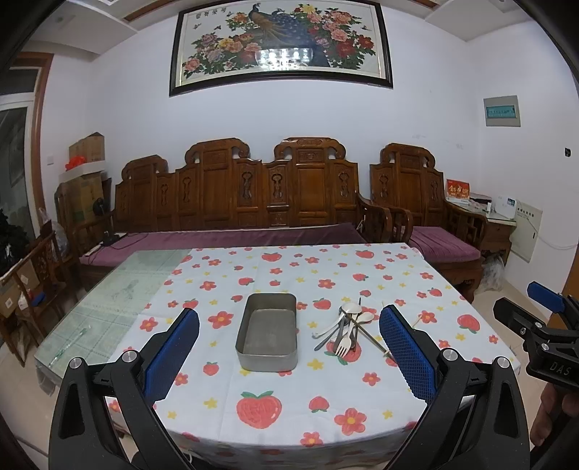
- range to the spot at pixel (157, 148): 1504 millimeters.
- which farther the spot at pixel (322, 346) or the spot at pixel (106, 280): The spot at pixel (106, 280).
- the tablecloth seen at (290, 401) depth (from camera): 329 millimeters.
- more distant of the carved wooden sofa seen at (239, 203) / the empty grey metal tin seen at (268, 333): The carved wooden sofa.
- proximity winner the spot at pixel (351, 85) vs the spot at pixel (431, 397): The spot at pixel (431, 397).
